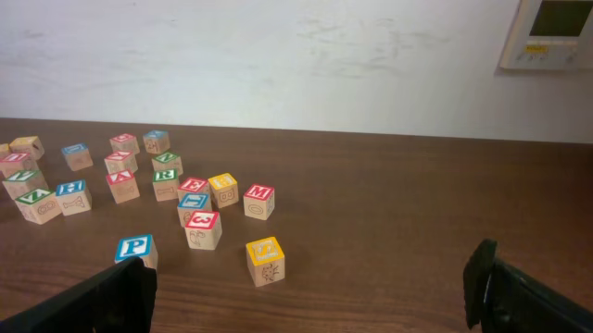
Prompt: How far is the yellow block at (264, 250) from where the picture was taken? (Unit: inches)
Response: 11.5 in

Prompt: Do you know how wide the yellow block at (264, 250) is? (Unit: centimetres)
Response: 2.9 cm

